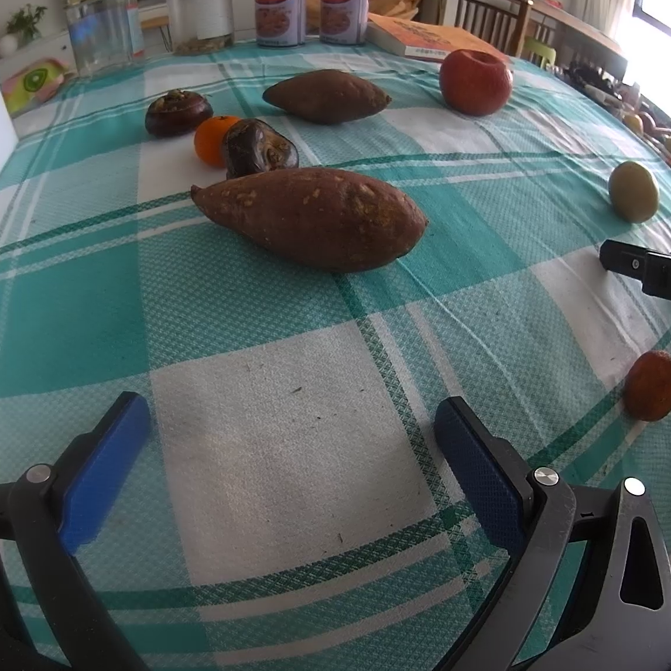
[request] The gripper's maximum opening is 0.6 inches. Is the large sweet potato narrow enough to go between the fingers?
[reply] no
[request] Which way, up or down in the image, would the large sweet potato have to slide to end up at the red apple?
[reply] up
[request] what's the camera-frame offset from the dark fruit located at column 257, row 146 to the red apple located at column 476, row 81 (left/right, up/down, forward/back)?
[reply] 6.7 inches to the right / 4.2 inches up / 2.8 inches forward
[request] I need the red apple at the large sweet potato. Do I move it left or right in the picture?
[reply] left
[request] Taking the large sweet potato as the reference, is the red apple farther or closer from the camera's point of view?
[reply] farther
